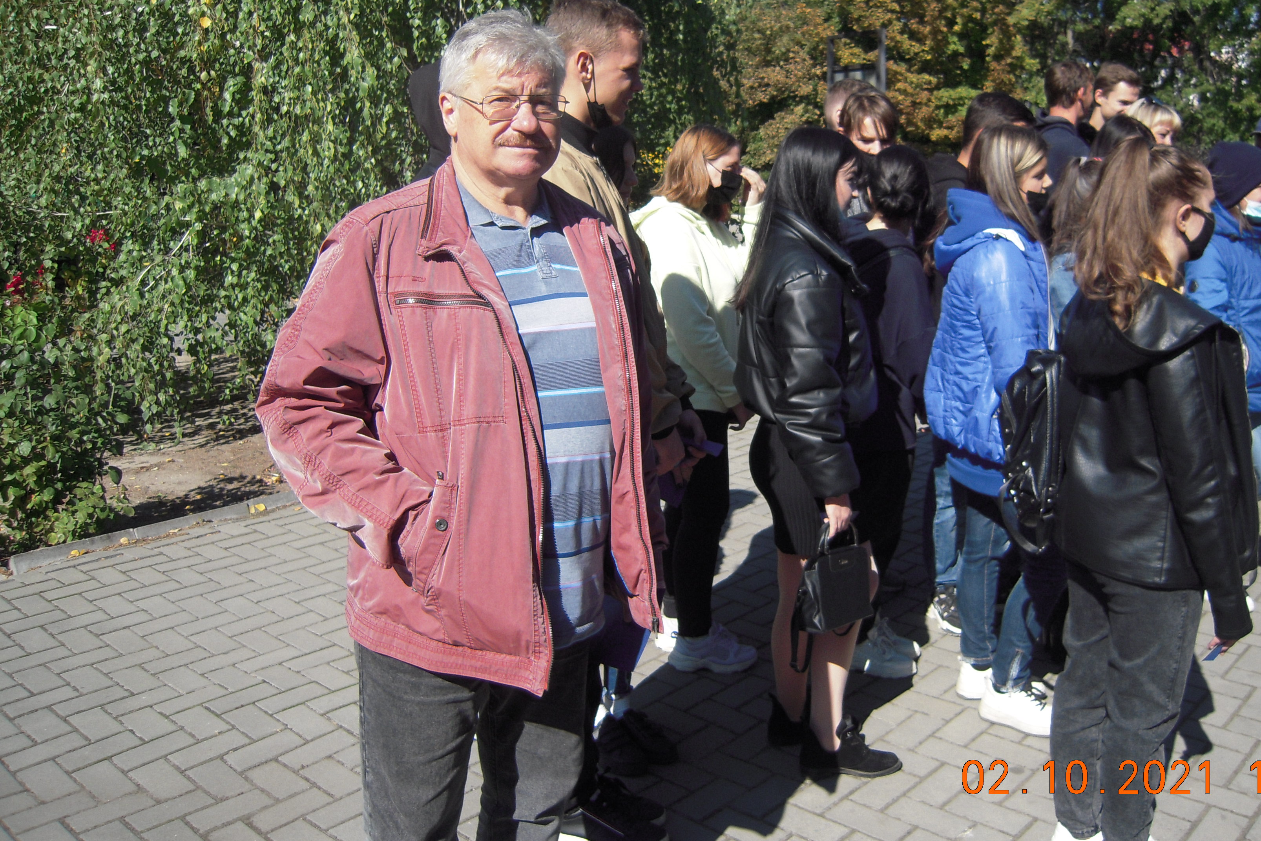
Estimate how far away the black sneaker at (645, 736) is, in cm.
311.5
